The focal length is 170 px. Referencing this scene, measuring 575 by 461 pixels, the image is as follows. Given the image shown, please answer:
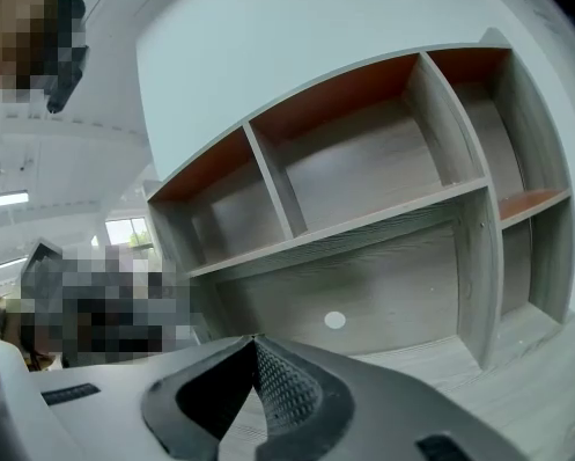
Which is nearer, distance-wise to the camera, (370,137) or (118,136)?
(370,137)

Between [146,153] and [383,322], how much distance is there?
300.9 cm

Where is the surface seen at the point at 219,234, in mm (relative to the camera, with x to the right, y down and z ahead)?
(-186, 9, 452)

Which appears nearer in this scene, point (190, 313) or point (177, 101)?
point (190, 313)

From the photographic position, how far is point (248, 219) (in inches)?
16.75

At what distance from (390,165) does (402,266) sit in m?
0.207

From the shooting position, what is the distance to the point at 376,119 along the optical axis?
0.323 metres

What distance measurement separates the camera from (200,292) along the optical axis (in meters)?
0.412

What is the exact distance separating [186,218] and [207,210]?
0.233 feet

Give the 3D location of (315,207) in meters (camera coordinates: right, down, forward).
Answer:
(0.060, -0.049, 0.379)

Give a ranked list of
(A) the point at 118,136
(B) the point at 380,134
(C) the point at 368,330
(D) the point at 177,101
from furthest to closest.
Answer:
(A) the point at 118,136, (D) the point at 177,101, (C) the point at 368,330, (B) the point at 380,134

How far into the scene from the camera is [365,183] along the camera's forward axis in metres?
0.347

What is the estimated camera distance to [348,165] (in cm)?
35.1

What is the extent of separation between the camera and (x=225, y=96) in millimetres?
398

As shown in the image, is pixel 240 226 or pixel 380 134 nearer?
pixel 380 134

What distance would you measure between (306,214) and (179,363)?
1.163 feet

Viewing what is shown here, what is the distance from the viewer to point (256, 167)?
1.326 feet

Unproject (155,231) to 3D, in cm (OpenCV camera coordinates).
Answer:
(-31.2, -0.4, 34.4)

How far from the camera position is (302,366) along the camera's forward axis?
0.068 m

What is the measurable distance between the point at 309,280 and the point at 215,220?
0.959 feet

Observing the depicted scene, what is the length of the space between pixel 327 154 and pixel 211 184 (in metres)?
0.302

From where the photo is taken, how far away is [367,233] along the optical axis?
1.113ft

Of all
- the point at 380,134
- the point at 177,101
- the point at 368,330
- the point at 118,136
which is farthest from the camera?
the point at 118,136
